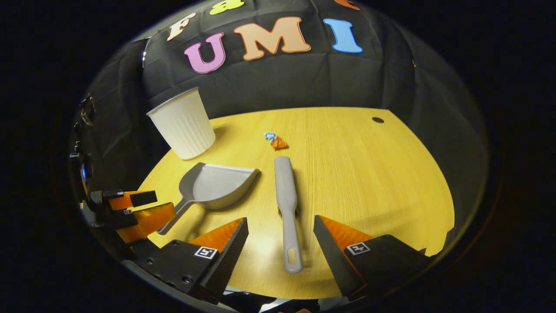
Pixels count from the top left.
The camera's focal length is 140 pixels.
Question: Pixel column 244, row 252 — depth?
(A) 28.4cm
(B) 41.7cm
(C) 19.4cm
Answer: (C)

Question: Would you say the dustpan at pixel column 217, row 184 or the grey broom at pixel column 286, row 200 is farther from the camera?
(A) the grey broom
(B) the dustpan
Answer: (B)

Question: Which is the more faraway one, pixel column 301, row 216 or pixel column 173, row 136?
(A) pixel column 173, row 136
(B) pixel column 301, row 216
Answer: (A)

